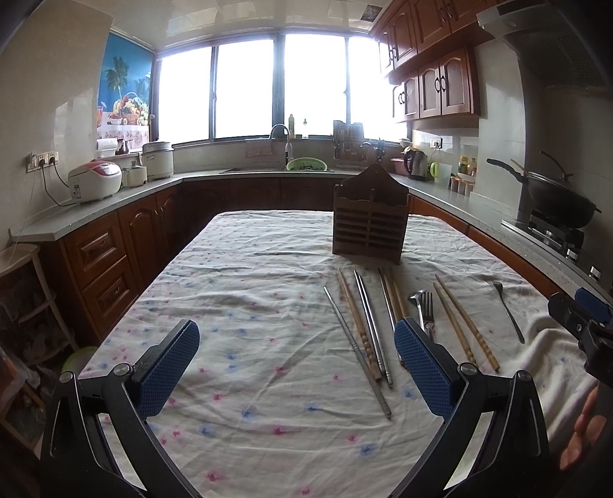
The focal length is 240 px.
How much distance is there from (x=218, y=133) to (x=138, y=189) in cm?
122.7

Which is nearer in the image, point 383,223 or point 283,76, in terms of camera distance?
point 383,223

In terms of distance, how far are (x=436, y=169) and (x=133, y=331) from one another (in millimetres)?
1654

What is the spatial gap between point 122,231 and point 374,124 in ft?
7.36

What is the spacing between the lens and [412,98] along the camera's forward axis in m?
1.36

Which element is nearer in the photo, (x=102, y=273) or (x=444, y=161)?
(x=102, y=273)

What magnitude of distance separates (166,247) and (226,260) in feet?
3.76

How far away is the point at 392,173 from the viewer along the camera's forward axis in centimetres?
182.6

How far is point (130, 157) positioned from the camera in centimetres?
150.4

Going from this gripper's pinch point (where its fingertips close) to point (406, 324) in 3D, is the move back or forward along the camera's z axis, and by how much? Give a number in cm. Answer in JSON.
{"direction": "back", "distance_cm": 3.3}

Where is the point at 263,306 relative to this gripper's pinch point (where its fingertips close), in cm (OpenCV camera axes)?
(-4.3, 4.0, 18.5)

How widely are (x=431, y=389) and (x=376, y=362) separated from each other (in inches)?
6.86

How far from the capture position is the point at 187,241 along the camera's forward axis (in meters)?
1.68

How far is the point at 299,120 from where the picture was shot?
6.141 feet

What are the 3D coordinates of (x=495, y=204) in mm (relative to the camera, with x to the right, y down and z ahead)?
(921, -214, 777)

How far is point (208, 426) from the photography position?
0.498ft

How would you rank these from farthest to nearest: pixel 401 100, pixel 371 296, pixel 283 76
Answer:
pixel 283 76, pixel 401 100, pixel 371 296

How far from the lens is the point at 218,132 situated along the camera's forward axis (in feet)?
6.73

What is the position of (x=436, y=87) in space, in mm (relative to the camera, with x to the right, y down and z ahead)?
(880, -1014, 1004)

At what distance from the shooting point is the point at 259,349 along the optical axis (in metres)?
0.24

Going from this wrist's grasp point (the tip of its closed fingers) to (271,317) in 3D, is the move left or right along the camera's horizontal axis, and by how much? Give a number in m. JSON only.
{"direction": "left", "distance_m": 0.031}

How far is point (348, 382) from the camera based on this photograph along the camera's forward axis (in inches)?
8.01

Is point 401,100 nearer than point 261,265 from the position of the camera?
No

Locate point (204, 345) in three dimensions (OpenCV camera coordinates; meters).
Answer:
(-0.104, 0.109, 0.244)

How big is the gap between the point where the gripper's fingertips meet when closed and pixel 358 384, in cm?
13.3

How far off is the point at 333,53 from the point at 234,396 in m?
2.62

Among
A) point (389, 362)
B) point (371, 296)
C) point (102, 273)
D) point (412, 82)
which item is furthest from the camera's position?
point (412, 82)
